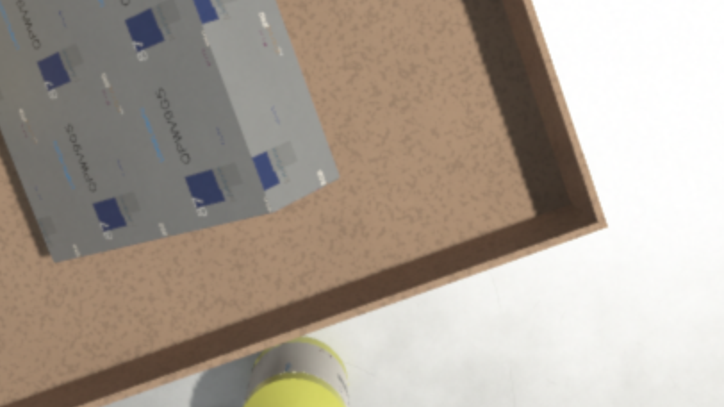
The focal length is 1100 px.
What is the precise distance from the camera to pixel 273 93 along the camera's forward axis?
537 millimetres

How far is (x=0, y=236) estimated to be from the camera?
2.265 feet

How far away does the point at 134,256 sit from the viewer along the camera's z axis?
2.278ft

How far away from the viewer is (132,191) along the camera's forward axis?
1.915 feet

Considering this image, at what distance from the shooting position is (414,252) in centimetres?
69.8

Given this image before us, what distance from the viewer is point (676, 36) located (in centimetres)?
68.6

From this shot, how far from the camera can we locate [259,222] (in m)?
0.693
